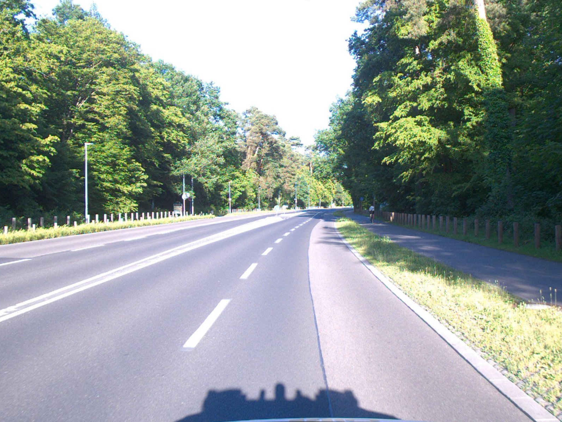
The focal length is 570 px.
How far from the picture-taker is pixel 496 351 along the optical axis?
19.7 feet

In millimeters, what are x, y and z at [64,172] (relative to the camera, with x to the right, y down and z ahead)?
(-14912, -2539, 39749)

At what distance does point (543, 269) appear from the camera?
41.7 ft

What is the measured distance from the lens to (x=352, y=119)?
53.5 meters

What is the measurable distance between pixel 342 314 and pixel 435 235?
66.0 feet

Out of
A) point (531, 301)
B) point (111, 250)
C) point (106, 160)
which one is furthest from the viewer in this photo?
point (106, 160)

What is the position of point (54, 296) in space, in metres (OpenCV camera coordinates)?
(-3.66, 1.31, 9.34)

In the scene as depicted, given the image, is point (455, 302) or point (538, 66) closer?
point (455, 302)

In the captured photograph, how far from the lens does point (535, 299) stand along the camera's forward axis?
896 cm

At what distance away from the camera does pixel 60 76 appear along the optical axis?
46.2m

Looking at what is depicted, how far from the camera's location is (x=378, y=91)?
37.5 meters

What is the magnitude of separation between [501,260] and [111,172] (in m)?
40.4

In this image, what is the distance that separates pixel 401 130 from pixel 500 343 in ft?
101

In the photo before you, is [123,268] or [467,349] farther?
[123,268]

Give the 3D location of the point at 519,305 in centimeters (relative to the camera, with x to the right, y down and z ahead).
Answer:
(350, 132, 819)

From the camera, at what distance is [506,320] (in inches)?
283

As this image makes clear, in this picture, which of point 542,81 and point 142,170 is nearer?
point 542,81

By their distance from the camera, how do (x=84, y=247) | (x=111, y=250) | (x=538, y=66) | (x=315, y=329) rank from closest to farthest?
(x=315, y=329) → (x=538, y=66) → (x=111, y=250) → (x=84, y=247)

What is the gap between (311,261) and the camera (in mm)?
15310

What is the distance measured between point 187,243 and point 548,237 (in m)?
13.0

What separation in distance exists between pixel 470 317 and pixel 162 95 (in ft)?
190

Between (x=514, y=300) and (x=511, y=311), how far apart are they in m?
1.28

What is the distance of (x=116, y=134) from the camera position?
2039 inches
